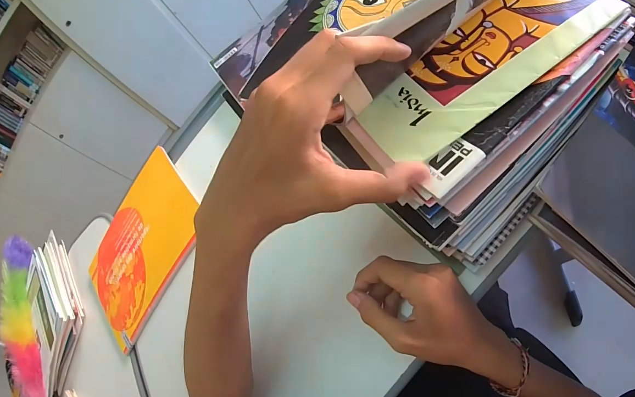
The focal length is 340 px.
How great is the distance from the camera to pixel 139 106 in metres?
1.365

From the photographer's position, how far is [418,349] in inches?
9.93

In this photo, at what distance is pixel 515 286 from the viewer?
2.860 ft

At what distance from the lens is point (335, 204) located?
7.88 inches

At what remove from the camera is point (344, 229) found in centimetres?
39.3

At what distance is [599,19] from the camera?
0.182m

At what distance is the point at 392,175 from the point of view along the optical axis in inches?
7.72

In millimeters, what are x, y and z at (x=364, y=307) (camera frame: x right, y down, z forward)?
(37, 95, 280)

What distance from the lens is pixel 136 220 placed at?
51.6 centimetres

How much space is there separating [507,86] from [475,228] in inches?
4.51

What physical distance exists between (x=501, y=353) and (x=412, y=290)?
0.109m

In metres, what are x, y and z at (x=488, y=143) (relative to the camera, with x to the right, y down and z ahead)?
(0.109, -0.036, 0.196)

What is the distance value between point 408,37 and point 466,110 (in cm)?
6.6

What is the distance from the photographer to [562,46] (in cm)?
19.4

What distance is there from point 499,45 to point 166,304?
1.690ft

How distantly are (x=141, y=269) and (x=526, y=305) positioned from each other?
1.030 meters

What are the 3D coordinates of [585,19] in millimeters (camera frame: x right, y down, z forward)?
(220, -160, 191)
